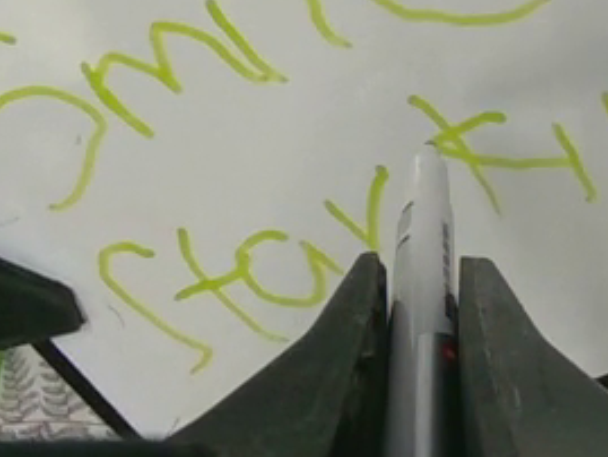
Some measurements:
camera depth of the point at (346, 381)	96 mm
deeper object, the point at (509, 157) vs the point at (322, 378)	The point at (509, 157)
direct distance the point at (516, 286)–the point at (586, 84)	61 mm
